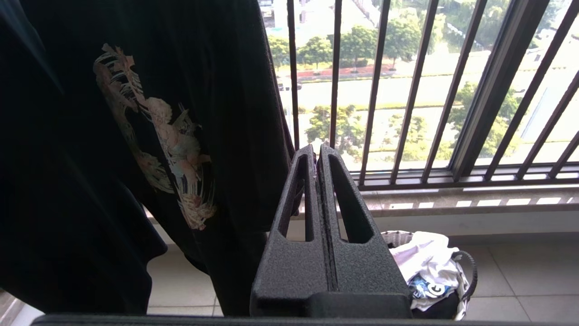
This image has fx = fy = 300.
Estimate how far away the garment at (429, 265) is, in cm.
87.9
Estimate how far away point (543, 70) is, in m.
0.899
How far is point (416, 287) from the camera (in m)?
0.849
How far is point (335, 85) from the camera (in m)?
0.929
